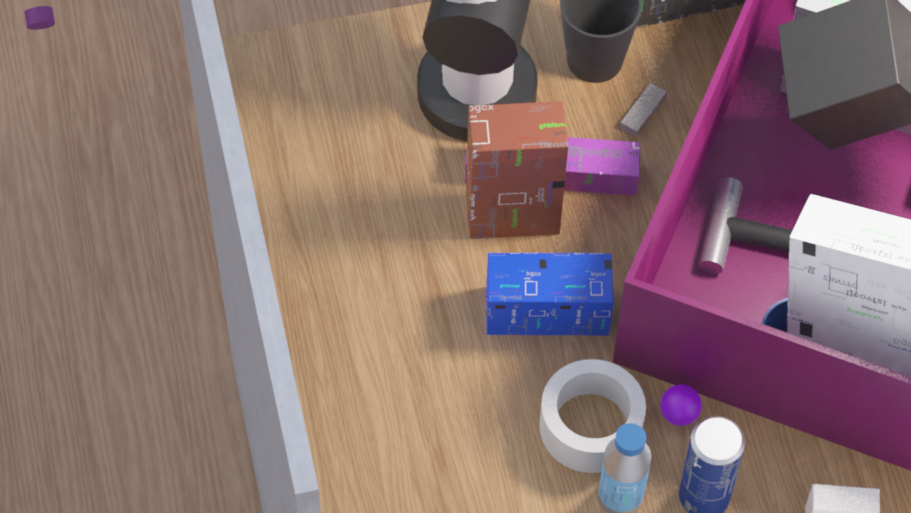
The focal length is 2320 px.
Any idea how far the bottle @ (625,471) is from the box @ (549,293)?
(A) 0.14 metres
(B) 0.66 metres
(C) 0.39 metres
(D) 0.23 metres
D

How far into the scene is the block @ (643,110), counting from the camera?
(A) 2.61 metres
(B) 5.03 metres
A

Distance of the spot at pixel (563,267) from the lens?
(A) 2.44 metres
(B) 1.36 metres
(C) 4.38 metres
A

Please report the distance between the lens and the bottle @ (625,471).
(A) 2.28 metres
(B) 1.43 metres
A

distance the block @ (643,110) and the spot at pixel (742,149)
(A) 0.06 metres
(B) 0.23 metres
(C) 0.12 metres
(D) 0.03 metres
C

